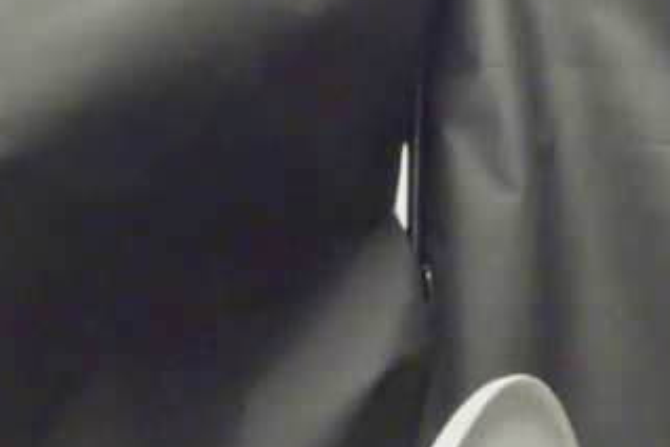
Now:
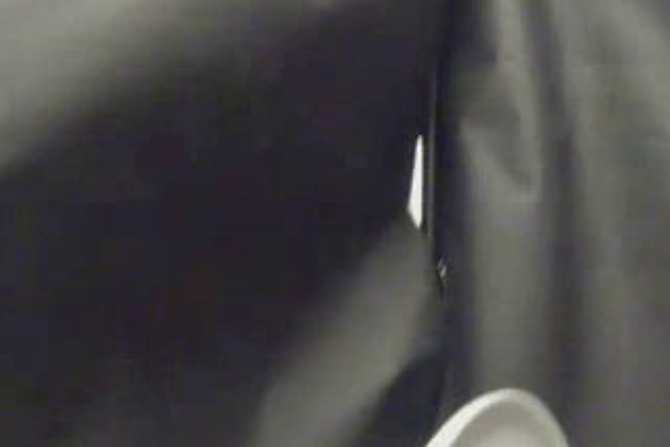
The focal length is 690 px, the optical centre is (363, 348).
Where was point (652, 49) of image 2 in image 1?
[634, 54]
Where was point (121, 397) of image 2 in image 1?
[108, 391]
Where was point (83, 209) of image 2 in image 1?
[72, 205]
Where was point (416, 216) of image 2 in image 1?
[402, 219]
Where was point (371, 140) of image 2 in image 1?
[357, 142]
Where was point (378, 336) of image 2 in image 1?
[362, 337]
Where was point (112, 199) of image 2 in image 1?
[101, 195]
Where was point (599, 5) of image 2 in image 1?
[582, 12]
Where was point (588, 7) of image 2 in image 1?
[572, 14]
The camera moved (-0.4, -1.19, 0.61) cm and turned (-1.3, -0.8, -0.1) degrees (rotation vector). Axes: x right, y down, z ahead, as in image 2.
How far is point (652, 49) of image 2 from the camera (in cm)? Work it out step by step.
Match in image 1: (634, 54)
Lens distortion: too large to triangulate
Estimated depth ≈ 58.9 cm
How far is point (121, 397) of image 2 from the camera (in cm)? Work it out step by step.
Match in image 1: (108, 391)
Lens distortion: too large to triangulate
Estimated depth ≈ 35.6 cm
